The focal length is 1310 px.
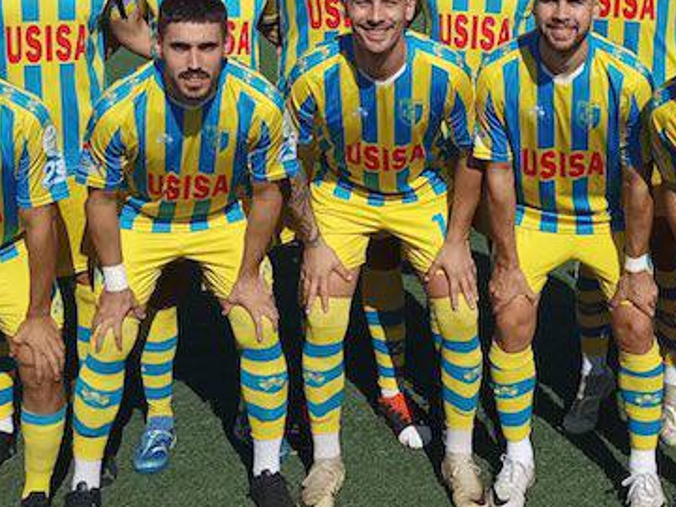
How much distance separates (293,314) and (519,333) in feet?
7.65

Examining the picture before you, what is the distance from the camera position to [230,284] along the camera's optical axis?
15.2 feet

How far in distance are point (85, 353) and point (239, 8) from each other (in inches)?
64.6

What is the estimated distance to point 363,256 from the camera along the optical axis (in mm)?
4834

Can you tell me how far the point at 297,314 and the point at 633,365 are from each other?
2.47m

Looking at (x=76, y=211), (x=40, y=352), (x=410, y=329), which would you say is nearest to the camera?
(x=40, y=352)

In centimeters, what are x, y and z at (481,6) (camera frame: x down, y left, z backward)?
(-98, -57, -515)

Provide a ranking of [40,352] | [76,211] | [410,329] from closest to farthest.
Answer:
1. [40,352]
2. [76,211]
3. [410,329]

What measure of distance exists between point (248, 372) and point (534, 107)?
4.43ft

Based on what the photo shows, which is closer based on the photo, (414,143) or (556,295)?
(414,143)

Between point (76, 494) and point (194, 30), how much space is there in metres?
1.59

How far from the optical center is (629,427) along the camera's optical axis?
453cm

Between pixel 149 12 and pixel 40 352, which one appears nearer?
pixel 40 352

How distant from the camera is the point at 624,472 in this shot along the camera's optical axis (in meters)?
4.78

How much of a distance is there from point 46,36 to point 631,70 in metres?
2.30

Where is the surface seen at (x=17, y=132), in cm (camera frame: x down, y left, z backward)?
(-38, 101, -416)

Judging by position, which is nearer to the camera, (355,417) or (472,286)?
(472,286)

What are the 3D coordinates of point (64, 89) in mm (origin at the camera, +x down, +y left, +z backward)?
(-659, 1092, -5248)

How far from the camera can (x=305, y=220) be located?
15.0 ft

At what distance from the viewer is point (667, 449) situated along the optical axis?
4.99m

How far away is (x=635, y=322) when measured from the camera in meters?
4.45

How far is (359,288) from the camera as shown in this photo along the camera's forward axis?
5.91m

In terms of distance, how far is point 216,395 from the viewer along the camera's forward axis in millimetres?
5649
